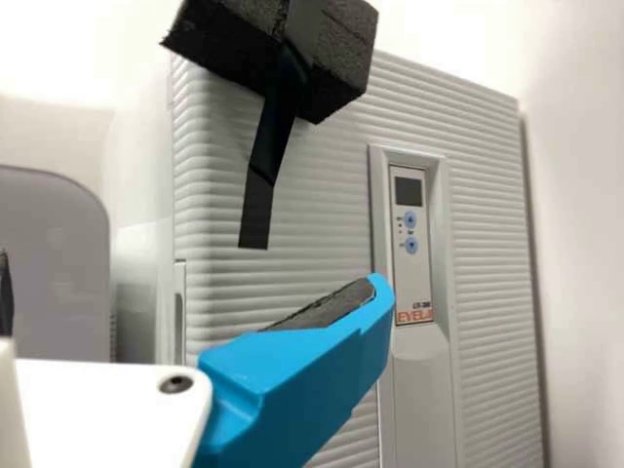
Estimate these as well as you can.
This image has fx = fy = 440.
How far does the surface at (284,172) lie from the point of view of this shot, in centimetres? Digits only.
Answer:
20.5
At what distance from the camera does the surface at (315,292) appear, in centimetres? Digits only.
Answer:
20.6
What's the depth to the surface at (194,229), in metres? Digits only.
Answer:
0.184
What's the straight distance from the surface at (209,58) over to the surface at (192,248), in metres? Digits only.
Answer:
0.079
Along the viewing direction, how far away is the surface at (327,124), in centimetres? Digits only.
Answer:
21.9
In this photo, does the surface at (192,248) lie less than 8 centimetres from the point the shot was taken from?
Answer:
Nope.
